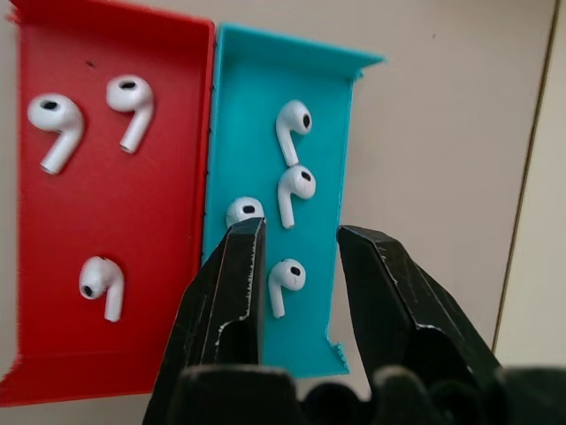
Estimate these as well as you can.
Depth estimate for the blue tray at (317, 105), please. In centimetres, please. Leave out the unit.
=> 16.7
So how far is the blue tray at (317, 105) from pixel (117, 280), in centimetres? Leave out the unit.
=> 12.0
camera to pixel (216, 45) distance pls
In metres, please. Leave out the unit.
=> 0.133
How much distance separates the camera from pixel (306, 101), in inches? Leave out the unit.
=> 6.5
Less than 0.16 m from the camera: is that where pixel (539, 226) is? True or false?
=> False.
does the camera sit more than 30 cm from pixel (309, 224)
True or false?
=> False.
